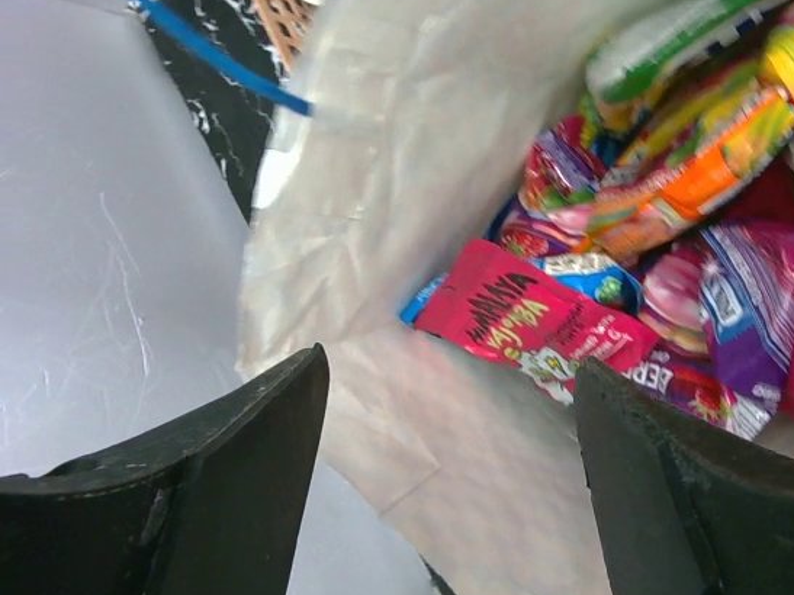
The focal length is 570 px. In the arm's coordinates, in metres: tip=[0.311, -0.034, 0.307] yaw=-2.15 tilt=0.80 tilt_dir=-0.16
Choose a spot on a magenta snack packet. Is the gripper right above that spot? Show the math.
Magenta snack packet: pixel (759, 264)
Where the gripper would land: (559, 292)
Gap right in the image ≈ 0.082 m
Gap up in the image ≈ 0.018 m
Image right, in the arm's axes = (cos(yaw), sin(yaw)) = (cos(-2.15), sin(-2.15)) = (-0.547, -0.837)
Image up, in the arm's axes = (-sin(yaw), cos(yaw)) = (0.837, -0.547)
Move = gap right · image right + gap up · image up = 0.082 · (-0.547, -0.837) + 0.018 · (0.837, -0.547) = (-0.030, -0.078) m
Goal = tip + move = (0.311, -0.034) + (-0.030, -0.078) = (0.281, -0.112) m
Distance to move = √((-0.030)² + (-0.078)²) = 0.084 m
Lined up (within 0.02 m)? 0.084 ≥ 0.02, so no
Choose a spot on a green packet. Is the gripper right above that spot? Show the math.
Green packet: pixel (636, 61)
Where the gripper would land: (559, 292)
Gap right in the image ≈ 0.031 m
Gap up in the image ≈ 0.099 m
Image right, in the arm's axes = (cos(yaw), sin(yaw)) = (cos(-2.15), sin(-2.15)) = (-0.547, -0.837)
Image up, in the arm's axes = (-sin(yaw), cos(yaw)) = (0.837, -0.547)
Move = gap right · image right + gap up · image up = 0.031 · (-0.547, -0.837) + 0.099 · (0.837, -0.547) = (0.066, -0.080) m
Goal = tip + move = (0.311, -0.034) + (0.066, -0.080) = (0.377, -0.114) m
Distance to move = √(0.066² + (-0.080)²) = 0.104 m
Lined up (within 0.02 m)? 0.104 ≥ 0.02, so no
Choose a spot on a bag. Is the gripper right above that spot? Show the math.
Bag: pixel (450, 45)
Where the gripper would land: (559, 292)
Gap right in the image ≈ -0.042 m
Gap up in the image ≈ 0.105 m
Image right, in the arm's axes = (cos(yaw), sin(yaw)) = (cos(-2.15), sin(-2.15)) = (-0.547, -0.837)
Image up, in the arm's axes = (-sin(yaw), cos(yaw)) = (0.837, -0.547)
Move = gap right · image right + gap up · image up = -0.042 · (-0.547, -0.837) + 0.105 · (0.837, -0.547) = (0.111, -0.022) m
Goal = tip + move = (0.311, -0.034) + (0.111, -0.022) = (0.422, -0.056) m
Distance to move = √(0.111² + (-0.022)²) = 0.113 m
Lined up (within 0.02 m)? 0.113 ≥ 0.02, so no
